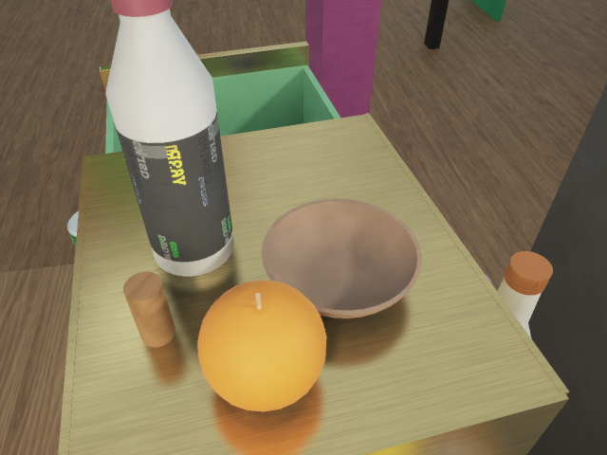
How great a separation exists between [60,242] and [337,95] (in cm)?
115.4

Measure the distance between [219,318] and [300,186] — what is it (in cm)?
19.6

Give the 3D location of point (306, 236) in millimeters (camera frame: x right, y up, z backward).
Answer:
(2, -7, -365)

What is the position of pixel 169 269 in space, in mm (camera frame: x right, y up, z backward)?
(-95, -30, -351)

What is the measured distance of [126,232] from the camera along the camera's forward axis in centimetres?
38.3

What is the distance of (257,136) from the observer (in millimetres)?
482

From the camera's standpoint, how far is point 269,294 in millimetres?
259

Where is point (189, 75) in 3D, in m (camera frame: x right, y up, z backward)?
(-0.061, 0.082, -0.265)

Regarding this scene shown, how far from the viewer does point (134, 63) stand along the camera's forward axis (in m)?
0.253

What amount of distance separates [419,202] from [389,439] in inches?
7.94

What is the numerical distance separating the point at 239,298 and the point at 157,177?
9.1 cm

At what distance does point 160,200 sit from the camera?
0.994ft

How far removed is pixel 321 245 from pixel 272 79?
36.7cm

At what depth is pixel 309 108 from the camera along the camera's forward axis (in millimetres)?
671

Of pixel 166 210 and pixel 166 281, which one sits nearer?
pixel 166 210

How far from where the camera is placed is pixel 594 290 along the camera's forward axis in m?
0.818

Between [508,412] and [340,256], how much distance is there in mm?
144

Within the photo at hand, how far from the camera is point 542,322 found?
3.191ft

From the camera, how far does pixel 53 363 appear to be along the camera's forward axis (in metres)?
0.654
